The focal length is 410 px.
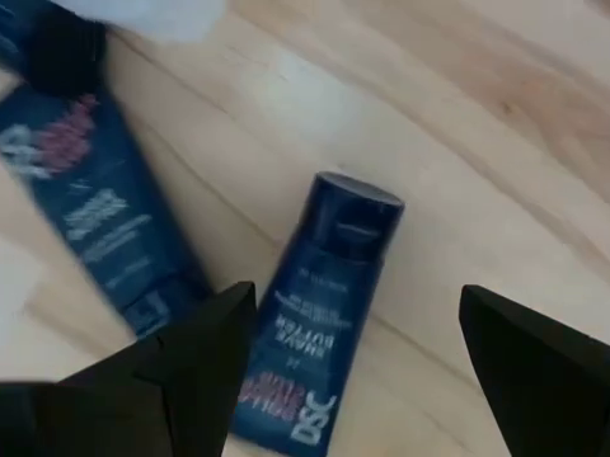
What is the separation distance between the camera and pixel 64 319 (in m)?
0.151

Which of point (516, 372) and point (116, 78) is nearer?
point (516, 372)

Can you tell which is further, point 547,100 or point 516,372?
point 547,100

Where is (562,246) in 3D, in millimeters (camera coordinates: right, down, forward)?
(88, 6, 136)

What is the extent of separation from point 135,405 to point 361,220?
0.247 ft

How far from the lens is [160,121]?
0.140 metres

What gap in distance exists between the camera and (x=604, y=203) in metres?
0.133

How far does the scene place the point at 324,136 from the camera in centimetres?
13.7

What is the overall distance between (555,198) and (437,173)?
4.1cm

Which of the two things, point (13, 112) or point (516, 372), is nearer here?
point (516, 372)

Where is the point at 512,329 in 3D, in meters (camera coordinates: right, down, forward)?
(0.041, 0.020, 0.079)

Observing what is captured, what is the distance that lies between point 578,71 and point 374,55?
0.066 metres

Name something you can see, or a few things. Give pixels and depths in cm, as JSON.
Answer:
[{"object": "navy tube", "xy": [318, 321], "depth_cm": 11.5}]

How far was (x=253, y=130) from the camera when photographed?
13.8 cm

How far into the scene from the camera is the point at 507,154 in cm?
13.3

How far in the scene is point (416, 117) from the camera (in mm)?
134

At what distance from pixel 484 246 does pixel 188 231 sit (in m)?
0.101

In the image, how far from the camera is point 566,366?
0.065 metres
